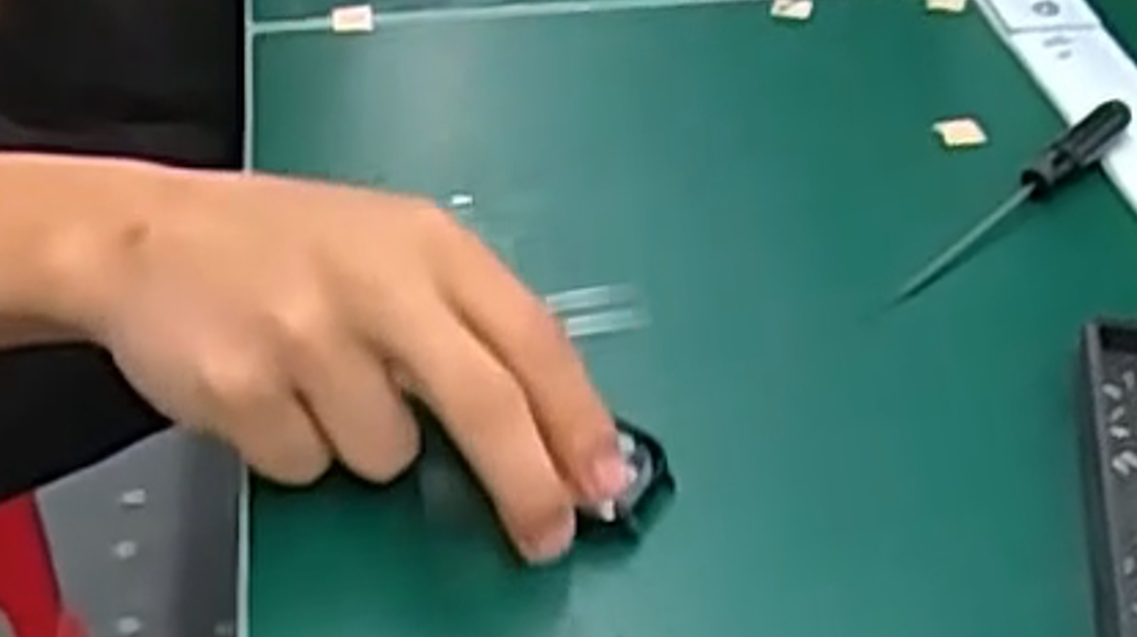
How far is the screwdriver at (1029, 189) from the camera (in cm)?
60.1
